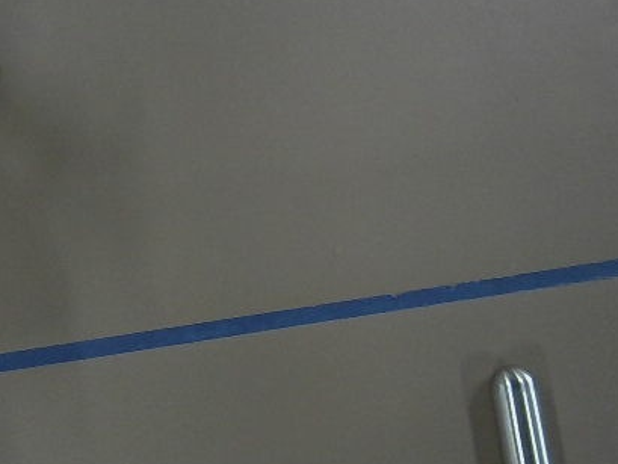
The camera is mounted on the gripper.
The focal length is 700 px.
Input: please estimate depth for the spot at pixel (150, 168)
Output: The depth is 39.1cm.
Input: For the log: distance between the spot at pixel (189, 180) and the spot at pixel (150, 168)?
Output: I get 2.3cm.
Input: what is distance of the spot at pixel (189, 180) to the camera
Output: It's about 39.3cm away.
Input: depth of the spot at pixel (274, 247)
Output: Close to 39.4cm.
